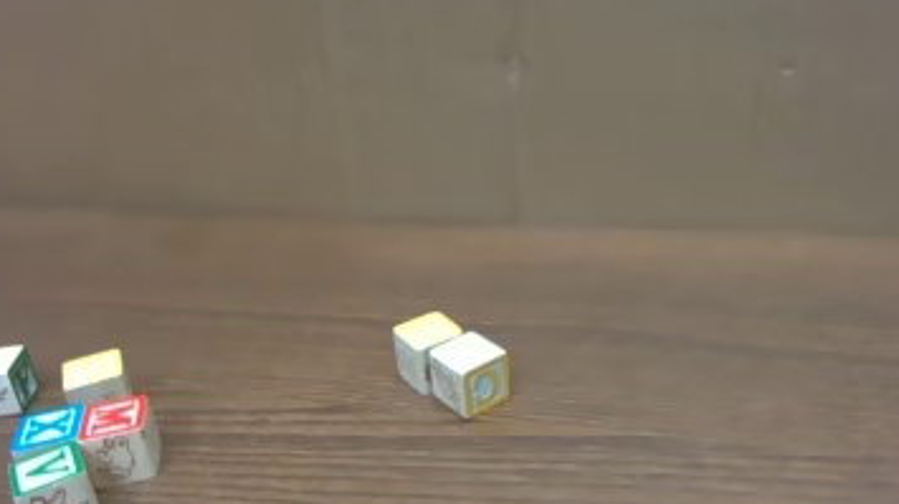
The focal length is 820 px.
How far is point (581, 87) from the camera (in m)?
0.605
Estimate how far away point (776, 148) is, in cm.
58.6
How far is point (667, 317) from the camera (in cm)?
50.6
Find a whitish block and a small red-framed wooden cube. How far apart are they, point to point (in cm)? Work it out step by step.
Whitish block: pixel (469, 360), depth ≈ 42.2 cm
Small red-framed wooden cube: pixel (120, 441), depth ≈ 39.0 cm
Difference in the image plane ≈ 17.0 cm
Depth difference = 42.2 - 39.0 = 3.2 cm
Straight-line distance = √(difference in the image plane² + depth difference²) = √(17.0² + 3.2²) = 17.3 cm
